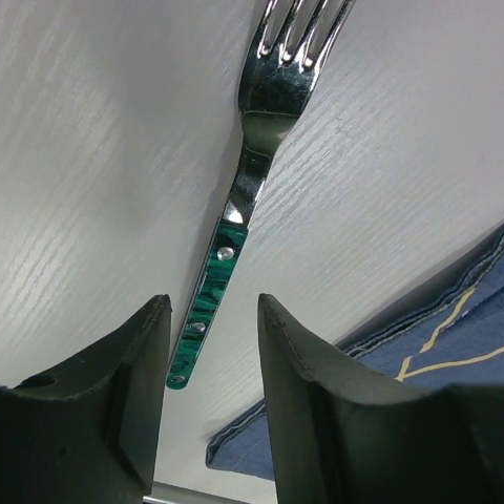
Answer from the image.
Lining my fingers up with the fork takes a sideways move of 2.1cm to the right.
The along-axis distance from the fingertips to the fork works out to 4.3cm.
